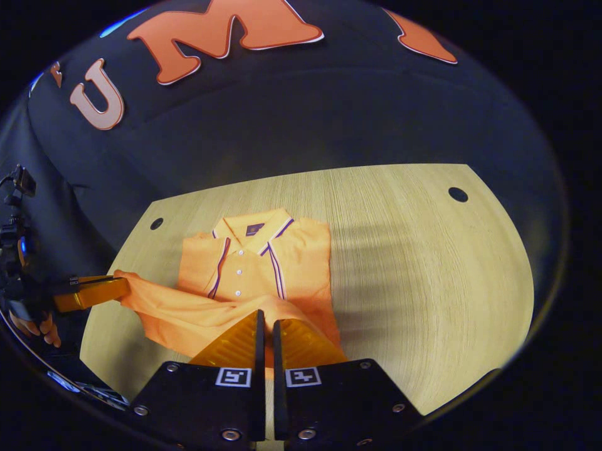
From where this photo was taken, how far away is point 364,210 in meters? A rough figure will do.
0.39 metres

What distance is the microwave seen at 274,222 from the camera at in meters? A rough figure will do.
I can't find the microwave in this picture.

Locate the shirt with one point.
249,264

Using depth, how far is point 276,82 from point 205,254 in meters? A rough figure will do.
0.41 metres

